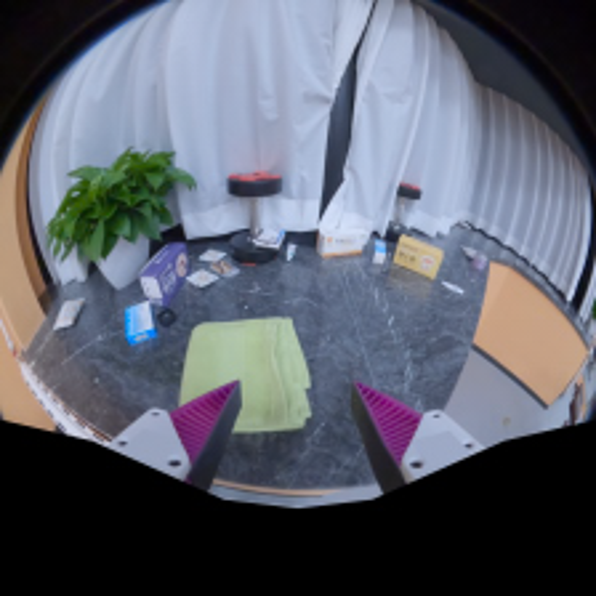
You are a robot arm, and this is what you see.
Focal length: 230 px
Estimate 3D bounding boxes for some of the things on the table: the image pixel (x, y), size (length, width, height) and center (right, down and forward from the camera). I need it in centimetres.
- green folded towel: [264, 355], [21.8, 21.0, 4.3], [-9.1, 13.4, 38.3] cm

